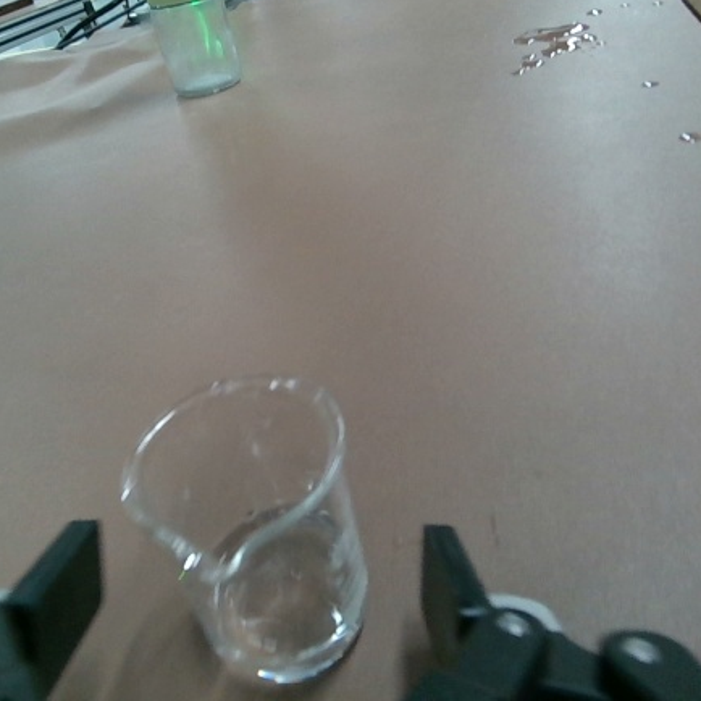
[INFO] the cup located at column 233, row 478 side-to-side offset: left by 0.5 in
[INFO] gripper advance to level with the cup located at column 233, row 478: 1.5 in
